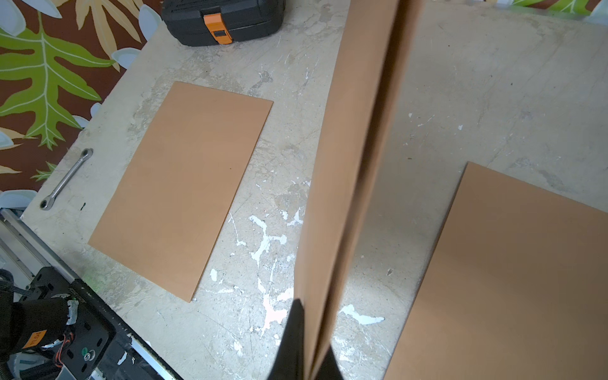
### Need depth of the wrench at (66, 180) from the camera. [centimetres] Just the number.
44.1

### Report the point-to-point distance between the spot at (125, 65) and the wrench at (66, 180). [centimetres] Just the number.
30.7

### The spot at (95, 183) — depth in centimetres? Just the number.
42.9

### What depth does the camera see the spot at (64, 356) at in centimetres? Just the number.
32.7

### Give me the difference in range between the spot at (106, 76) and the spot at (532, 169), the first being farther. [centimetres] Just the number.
24.3

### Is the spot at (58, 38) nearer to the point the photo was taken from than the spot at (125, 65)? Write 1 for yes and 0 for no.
1

